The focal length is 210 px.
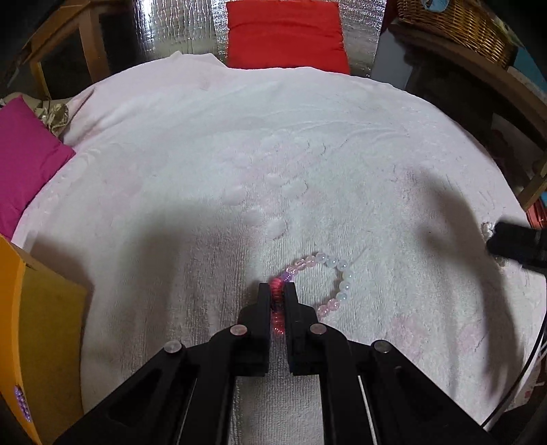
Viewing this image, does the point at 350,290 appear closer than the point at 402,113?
Yes

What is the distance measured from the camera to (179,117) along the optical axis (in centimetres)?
25.9

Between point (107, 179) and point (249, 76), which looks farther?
point (249, 76)

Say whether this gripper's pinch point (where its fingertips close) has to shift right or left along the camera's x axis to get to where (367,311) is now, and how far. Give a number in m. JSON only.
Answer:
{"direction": "right", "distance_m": 0.061}

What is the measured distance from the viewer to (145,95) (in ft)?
1.037

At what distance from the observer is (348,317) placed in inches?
4.63

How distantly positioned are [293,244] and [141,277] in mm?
115

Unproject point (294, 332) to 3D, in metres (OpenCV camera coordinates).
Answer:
(0.009, 0.040, 0.080)

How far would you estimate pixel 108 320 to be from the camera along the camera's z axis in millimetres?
111

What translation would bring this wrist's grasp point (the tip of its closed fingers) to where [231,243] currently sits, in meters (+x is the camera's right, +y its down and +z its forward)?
(-0.028, -0.029, 0.015)

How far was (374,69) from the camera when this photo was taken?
658 mm

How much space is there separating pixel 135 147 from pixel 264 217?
0.217 metres

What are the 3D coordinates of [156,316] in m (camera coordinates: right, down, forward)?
(-0.077, 0.055, 0.117)

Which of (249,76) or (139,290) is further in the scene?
(249,76)

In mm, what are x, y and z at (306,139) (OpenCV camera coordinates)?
(36, -101, 207)

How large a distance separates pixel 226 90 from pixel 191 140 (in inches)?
7.20

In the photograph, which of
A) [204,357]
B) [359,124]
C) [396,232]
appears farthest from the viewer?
[359,124]

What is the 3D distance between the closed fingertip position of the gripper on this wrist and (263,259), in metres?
0.021

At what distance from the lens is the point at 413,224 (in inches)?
6.04

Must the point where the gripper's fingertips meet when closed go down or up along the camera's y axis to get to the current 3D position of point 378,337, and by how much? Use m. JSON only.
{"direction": "down", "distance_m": 0.030}

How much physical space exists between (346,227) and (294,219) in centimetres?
3.9

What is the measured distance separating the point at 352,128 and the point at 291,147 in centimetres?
9.9

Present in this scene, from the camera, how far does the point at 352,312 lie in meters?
0.119

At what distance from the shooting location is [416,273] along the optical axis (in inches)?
5.13

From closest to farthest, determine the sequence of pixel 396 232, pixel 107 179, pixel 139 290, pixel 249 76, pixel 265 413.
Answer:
pixel 265 413, pixel 139 290, pixel 396 232, pixel 107 179, pixel 249 76

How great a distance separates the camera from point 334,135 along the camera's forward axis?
8.50 inches

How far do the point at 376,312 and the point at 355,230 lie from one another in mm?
62
